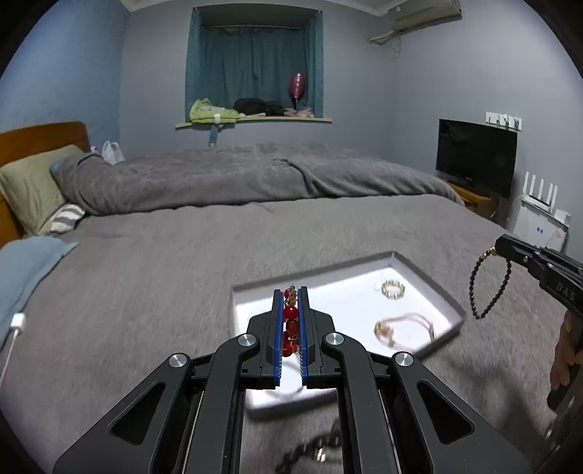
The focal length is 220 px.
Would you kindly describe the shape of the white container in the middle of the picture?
Rectangular, with low sides

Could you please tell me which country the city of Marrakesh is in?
Morocco

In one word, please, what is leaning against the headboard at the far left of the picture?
Pillow

Give me the depth of the white tray located at x=354, y=298.
The white tray located at x=354, y=298 has a depth from the camera of 33.0 centimeters.

Does the point at x=337, y=232 lie beyond 120 centimeters of the camera?
Nope.

How far does the camera sit from the point at x=461, y=146?
The depth of the point at x=461, y=146 is 120.0 centimeters.

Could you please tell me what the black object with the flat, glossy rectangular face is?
It is a television.

